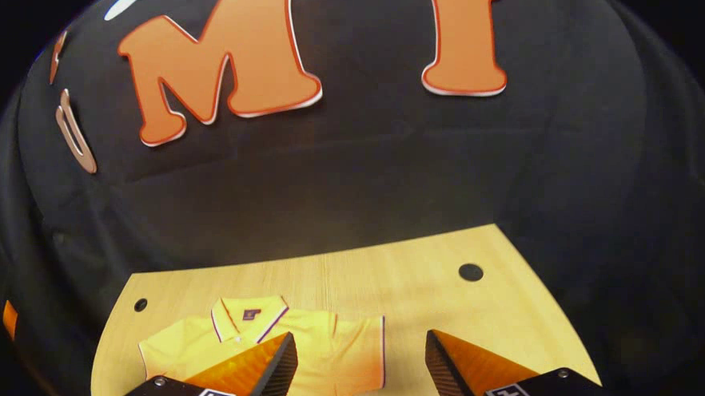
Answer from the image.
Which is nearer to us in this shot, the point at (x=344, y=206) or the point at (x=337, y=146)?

The point at (x=337, y=146) is closer to the camera.

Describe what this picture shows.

A yellow collared shirt lies on a light wooden table between a gripper's orange-and-black fingers and a black cloth backdrop with large orange letters on it.

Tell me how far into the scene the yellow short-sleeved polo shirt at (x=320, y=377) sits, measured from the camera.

Roughly 294 millimeters.

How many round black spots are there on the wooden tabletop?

Two

